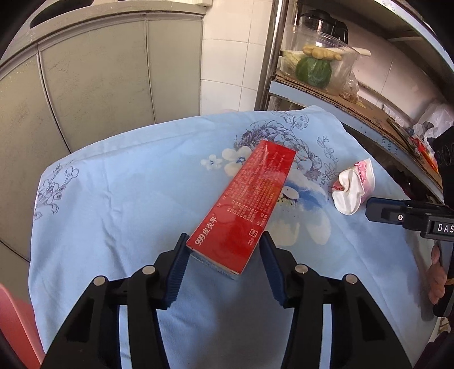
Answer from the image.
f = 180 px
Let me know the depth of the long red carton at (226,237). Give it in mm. The depth is 112 millimeters.
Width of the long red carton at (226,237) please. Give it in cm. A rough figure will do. The long red carton at (226,237): about 4 centimeters.
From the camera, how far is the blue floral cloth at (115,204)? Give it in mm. 140 millimeters, roughly.
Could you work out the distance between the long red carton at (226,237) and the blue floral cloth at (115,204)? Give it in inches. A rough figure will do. ~4 inches
